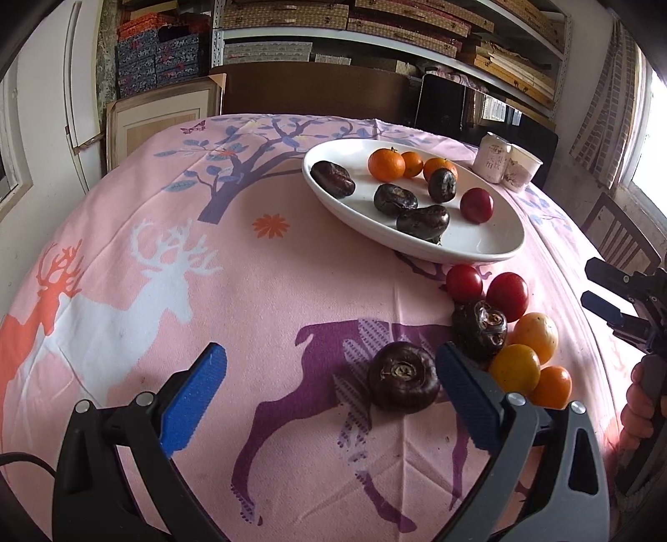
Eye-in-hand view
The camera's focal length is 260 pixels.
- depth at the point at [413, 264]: 8 inches.
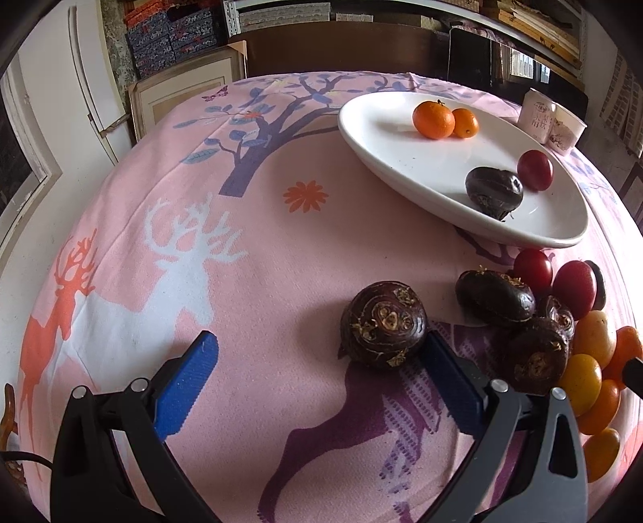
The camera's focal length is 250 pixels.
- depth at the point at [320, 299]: 5 inches.
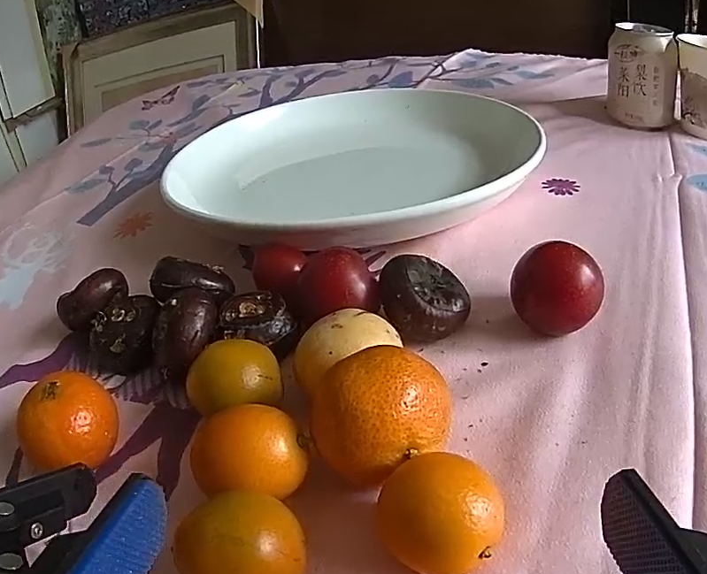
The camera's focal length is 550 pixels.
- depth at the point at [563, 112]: 18 inches.
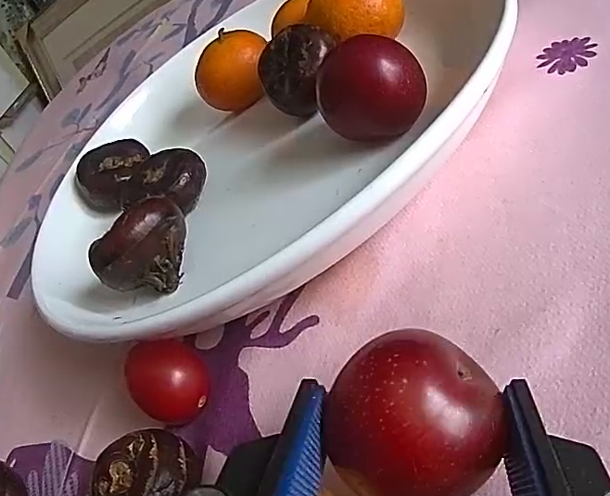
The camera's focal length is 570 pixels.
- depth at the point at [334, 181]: 9 inches.
